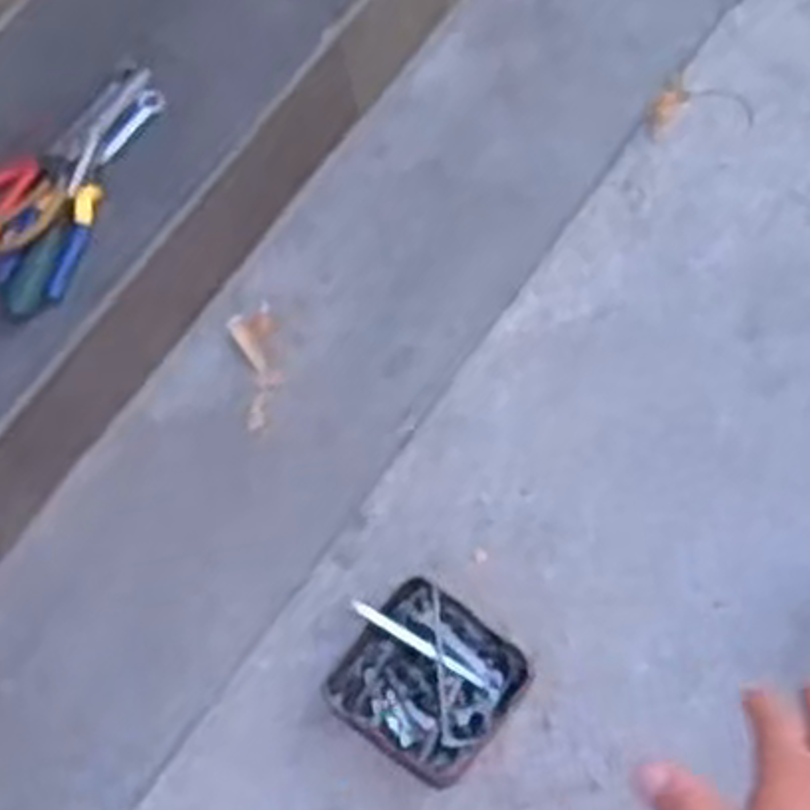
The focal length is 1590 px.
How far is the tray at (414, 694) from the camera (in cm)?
154.3
